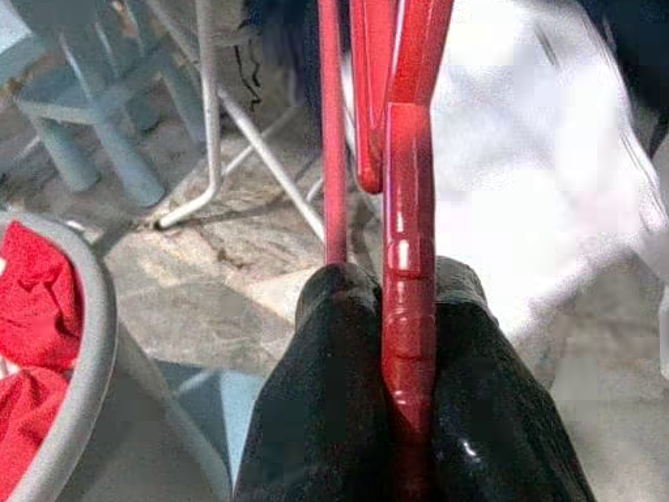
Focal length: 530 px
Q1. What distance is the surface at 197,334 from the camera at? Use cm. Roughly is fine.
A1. That's 108 cm.

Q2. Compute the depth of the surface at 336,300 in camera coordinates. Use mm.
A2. 74 mm from the camera.

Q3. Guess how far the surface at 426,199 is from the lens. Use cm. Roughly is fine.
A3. The camera is 6 cm from the surface at 426,199.

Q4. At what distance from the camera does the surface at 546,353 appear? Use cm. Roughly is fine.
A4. Somewhere near 89 cm.

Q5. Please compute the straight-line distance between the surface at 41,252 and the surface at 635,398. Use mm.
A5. Roughly 843 mm.

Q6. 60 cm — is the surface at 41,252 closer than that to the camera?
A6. yep

